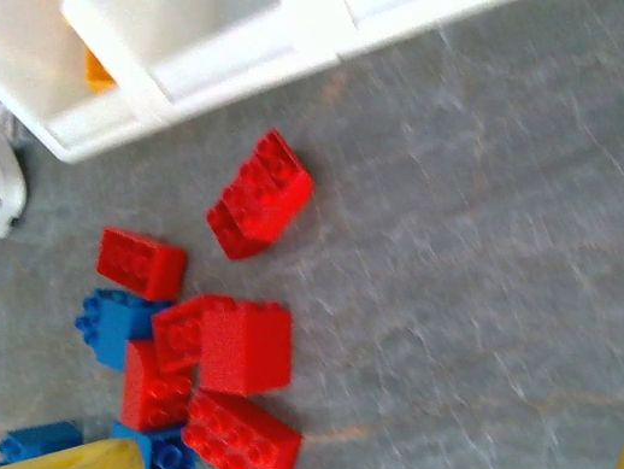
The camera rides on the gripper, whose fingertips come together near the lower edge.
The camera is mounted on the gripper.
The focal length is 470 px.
the red block @ (x=235, y=437) lateral offset from jaws:
Left 7 cm.
left or right from the jaws to the red lego @ (x=246, y=338):
Left.
lateral correction for the blue brick @ (x=115, y=318):
Left.
